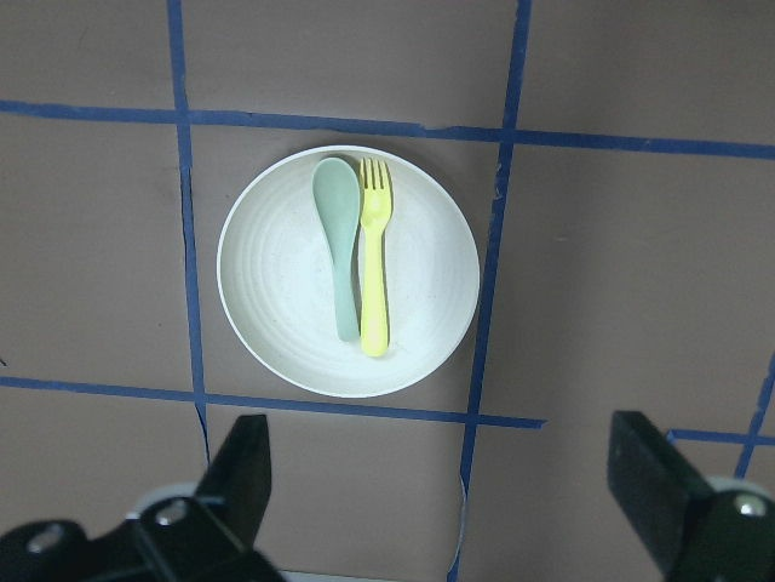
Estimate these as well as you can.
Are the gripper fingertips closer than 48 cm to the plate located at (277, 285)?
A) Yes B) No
A) Yes
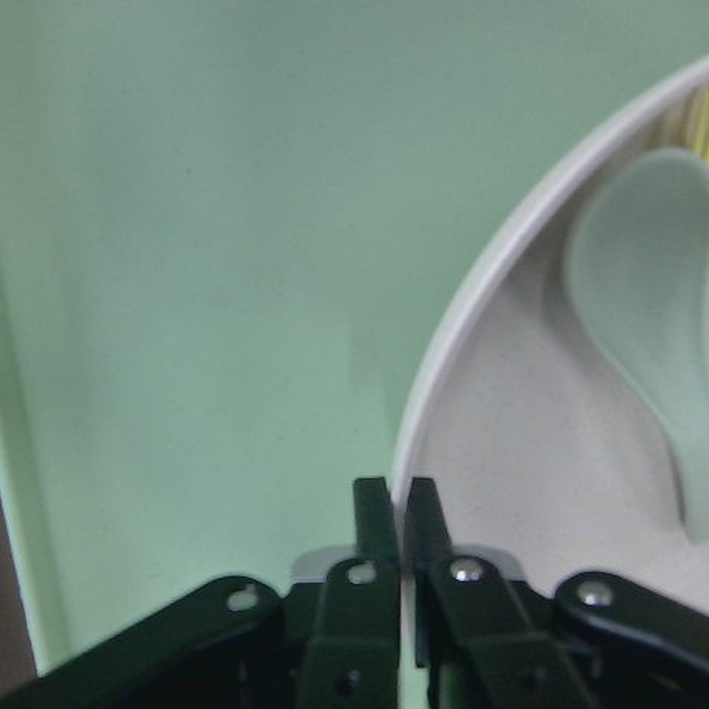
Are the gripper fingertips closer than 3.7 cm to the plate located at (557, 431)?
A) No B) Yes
A) No
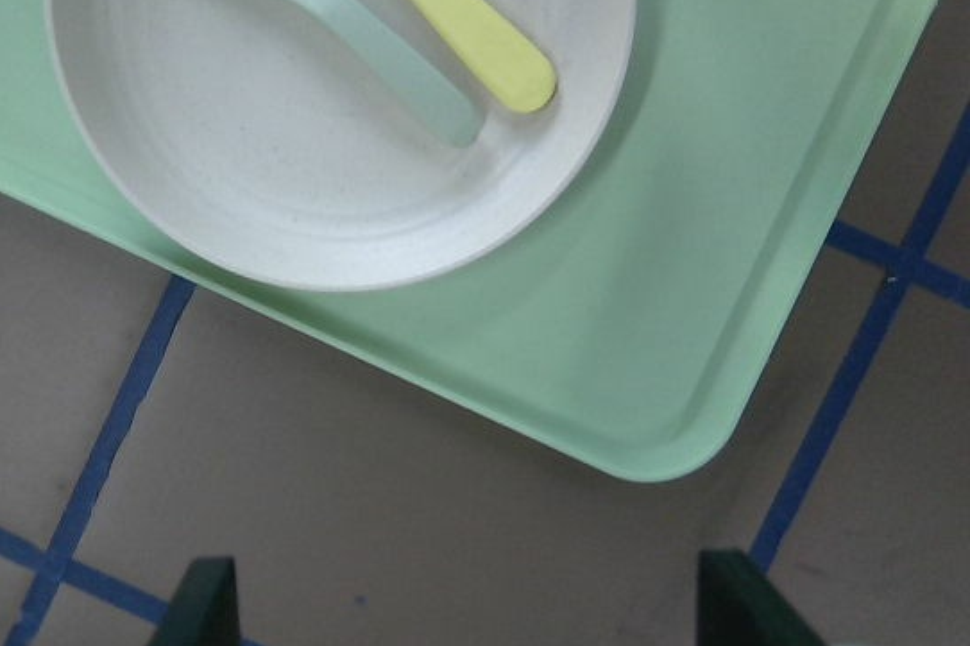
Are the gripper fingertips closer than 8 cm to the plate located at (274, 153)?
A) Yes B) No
B) No
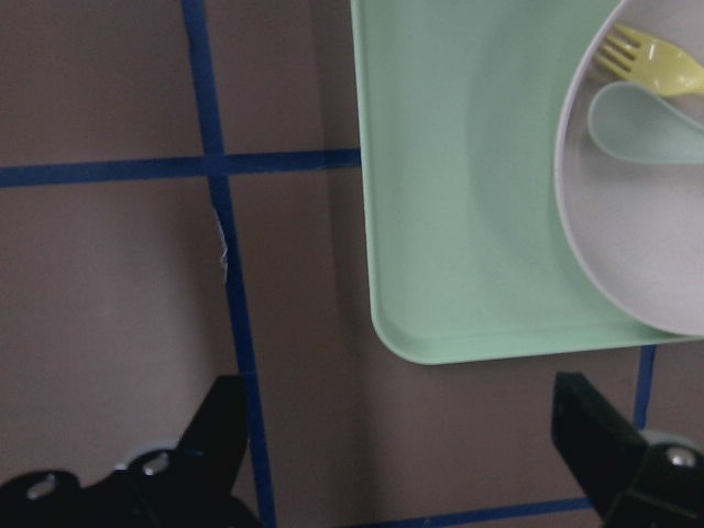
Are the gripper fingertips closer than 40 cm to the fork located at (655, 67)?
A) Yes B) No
A) Yes
